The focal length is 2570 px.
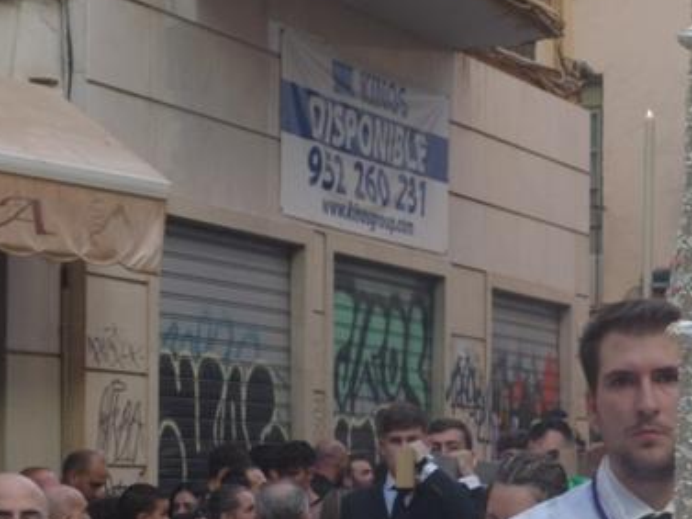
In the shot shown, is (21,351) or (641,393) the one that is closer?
(641,393)

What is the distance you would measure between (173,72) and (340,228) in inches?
99.7

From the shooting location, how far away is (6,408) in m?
13.2

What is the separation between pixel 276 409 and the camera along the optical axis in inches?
641

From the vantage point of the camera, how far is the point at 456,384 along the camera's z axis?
19.1 metres

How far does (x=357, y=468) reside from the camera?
1251cm

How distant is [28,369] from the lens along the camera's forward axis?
1346 cm

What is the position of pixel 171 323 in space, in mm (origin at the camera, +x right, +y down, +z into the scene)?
(-1016, 376, 15076)

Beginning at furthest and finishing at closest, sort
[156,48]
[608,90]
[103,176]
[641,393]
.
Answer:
[608,90], [156,48], [103,176], [641,393]

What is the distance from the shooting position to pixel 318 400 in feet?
54.6

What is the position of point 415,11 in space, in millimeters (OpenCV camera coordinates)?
(479, -1699, 17671)

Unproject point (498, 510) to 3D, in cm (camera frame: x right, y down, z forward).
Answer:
(46, 76, 774)

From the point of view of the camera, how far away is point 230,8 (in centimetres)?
1567

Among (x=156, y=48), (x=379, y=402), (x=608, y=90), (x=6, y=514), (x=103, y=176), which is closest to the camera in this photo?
(x=6, y=514)

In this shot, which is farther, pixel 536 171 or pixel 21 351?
pixel 536 171

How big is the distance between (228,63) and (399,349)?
3403 mm

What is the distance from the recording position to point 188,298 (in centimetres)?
1529

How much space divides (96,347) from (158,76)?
5.83 feet

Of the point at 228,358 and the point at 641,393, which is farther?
the point at 228,358

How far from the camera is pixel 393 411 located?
1063 cm

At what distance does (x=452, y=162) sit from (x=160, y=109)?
4689mm

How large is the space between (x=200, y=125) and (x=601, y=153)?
55.2ft

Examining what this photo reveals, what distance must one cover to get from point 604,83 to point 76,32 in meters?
18.3
